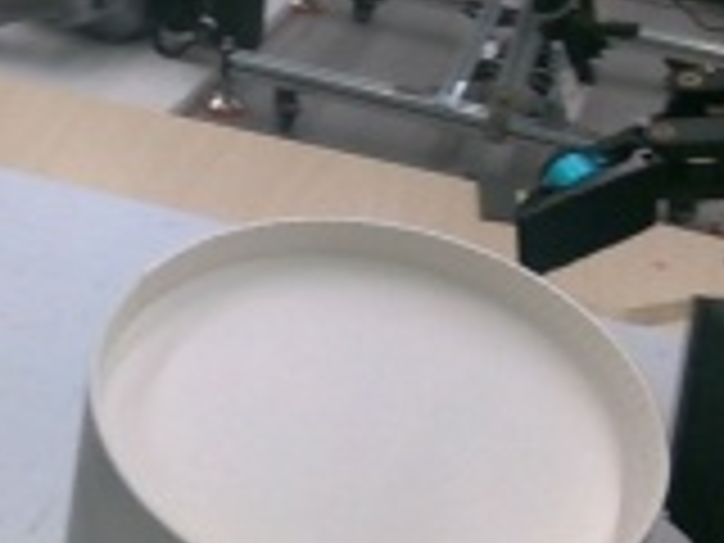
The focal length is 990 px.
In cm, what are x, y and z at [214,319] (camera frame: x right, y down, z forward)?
(-1.6, 0.5, 10.6)

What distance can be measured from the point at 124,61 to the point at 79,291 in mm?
1508

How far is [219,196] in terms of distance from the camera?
47.0cm

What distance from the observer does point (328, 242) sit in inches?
4.70

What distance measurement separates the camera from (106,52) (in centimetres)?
182.9

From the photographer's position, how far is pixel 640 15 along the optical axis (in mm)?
2545

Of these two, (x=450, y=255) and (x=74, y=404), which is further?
(x=74, y=404)

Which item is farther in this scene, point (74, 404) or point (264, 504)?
point (74, 404)

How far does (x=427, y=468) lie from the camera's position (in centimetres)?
9.4

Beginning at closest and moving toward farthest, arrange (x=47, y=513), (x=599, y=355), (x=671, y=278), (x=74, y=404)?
(x=599, y=355) < (x=47, y=513) < (x=74, y=404) < (x=671, y=278)

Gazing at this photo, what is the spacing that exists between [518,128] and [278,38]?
591 mm

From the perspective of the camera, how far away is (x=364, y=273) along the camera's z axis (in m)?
0.12

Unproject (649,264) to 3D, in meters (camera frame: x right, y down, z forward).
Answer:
(0.130, -0.002, 0.475)

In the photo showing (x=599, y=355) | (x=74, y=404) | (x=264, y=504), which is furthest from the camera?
(x=74, y=404)

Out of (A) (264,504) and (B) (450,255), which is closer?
(A) (264,504)

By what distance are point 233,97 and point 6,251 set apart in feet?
4.71

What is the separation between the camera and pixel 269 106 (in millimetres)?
1818

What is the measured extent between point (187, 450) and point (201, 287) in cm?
2.5

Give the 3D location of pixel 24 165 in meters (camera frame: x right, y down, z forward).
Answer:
(-0.165, -0.052, 0.467)

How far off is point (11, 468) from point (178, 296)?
0.757 ft

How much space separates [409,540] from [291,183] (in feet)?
1.36

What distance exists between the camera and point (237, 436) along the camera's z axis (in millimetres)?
93

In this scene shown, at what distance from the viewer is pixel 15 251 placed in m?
0.40
